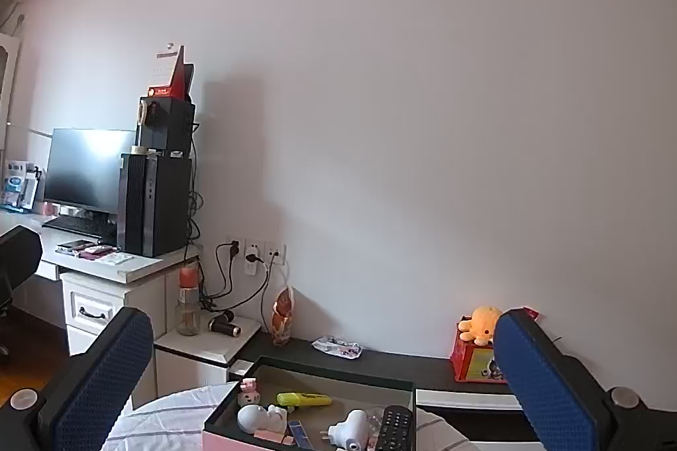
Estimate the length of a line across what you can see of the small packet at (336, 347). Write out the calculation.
Real size ≈ 19.1 cm
Edge pixels: (313, 342), (361, 353)
Size in the image = √((361 − 313)² + (353 − 342)²) = 49 px
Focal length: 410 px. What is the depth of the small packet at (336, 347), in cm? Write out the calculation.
Distance = focal length × real size / size in the image = 410 × 19.1 / 49 = 159.8 cm
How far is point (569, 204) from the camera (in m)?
1.43
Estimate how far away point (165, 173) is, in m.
1.40
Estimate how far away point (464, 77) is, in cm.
149.6
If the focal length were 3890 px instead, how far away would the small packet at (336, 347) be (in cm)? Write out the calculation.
Distance = focal length × real size / size in the image = 3890 × 19.1 / 49 = 1516.3 cm
